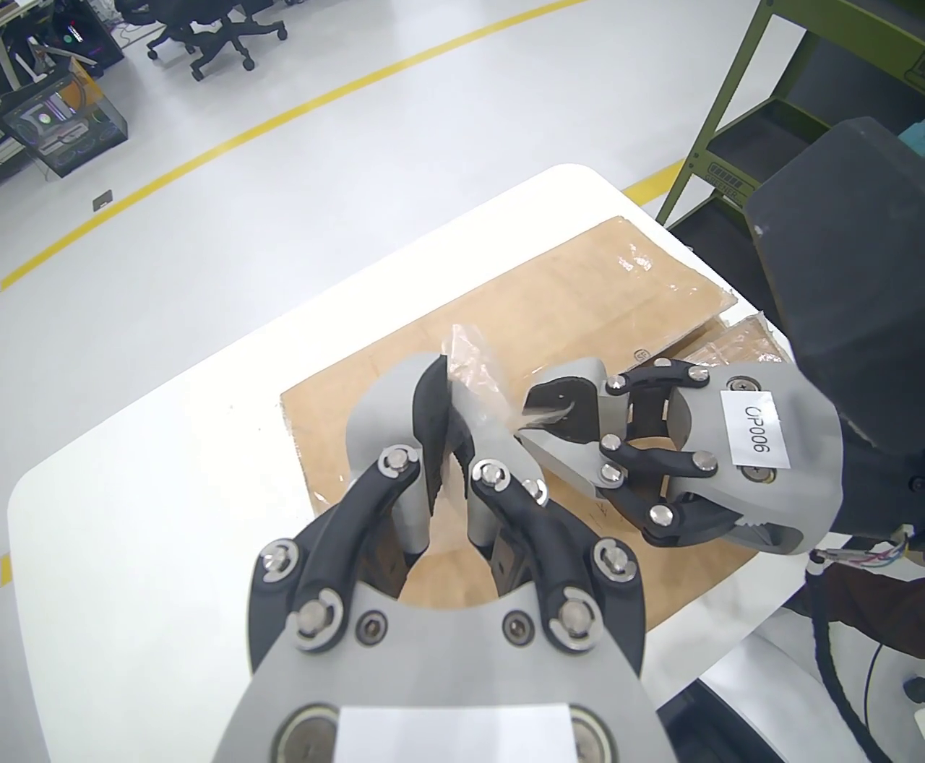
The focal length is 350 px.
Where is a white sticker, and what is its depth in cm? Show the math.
Location: (753, 425)
Edges: (728, 434), (780, 425)
Size in pixels = sqrt((780 - 728)**2 + (434 - 425)**2) = 53 px
Real size ~ 2.0 cm
Distance = focal length * real size / size in pixels = 350 * 2.0 / 53 = 13.2 cm
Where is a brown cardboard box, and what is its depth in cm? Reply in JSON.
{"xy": [608, 295], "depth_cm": 25.7}
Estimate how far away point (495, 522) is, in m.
0.088
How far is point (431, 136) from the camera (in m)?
1.511
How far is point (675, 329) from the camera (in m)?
0.233
